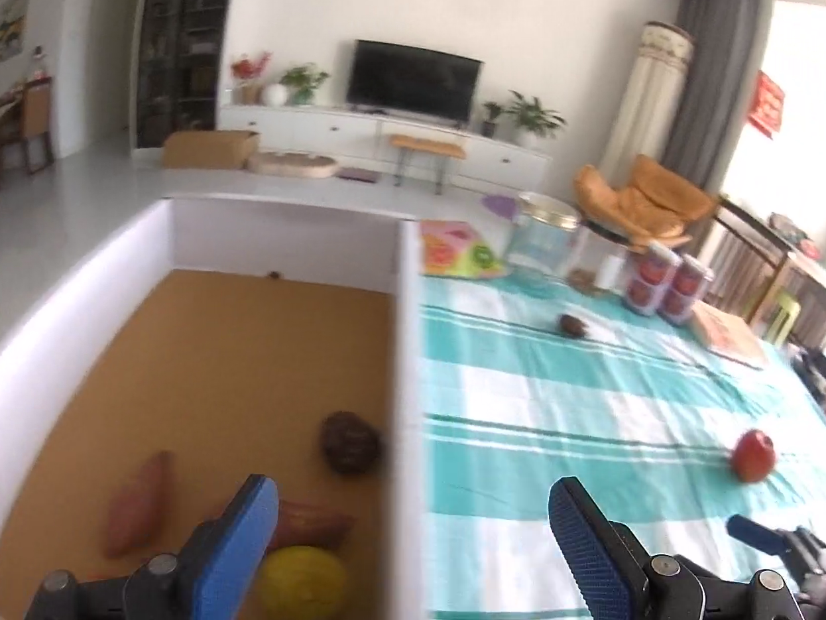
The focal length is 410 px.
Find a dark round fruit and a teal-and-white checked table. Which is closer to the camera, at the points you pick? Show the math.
Dark round fruit: at (351, 440), depth ~ 27.7 cm
Teal-and-white checked table: at (548, 410), depth ~ 39.2 cm
Depths: 27.7 < 39.2
Closer: dark round fruit
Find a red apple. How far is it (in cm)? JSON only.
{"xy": [754, 455], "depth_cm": 34.3}
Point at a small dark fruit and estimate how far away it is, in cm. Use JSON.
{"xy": [575, 325], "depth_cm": 48.7}
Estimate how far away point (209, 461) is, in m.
0.268
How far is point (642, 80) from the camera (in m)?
1.912
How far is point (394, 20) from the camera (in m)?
1.989
